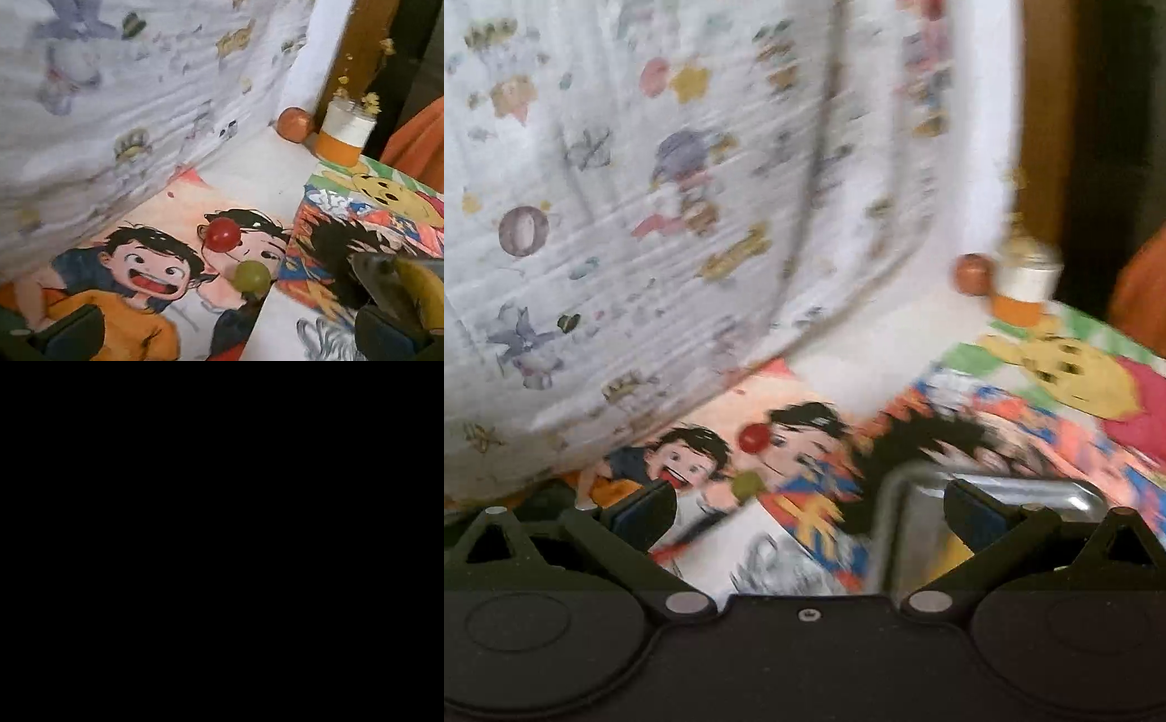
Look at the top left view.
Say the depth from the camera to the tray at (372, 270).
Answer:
35.1 centimetres
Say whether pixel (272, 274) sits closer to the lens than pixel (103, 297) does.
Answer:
nope
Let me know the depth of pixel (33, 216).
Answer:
17.4 centimetres
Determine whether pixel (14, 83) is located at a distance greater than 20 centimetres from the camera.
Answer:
nope
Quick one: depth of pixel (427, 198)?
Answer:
62.8 centimetres
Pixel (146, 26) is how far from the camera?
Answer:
19.1 centimetres
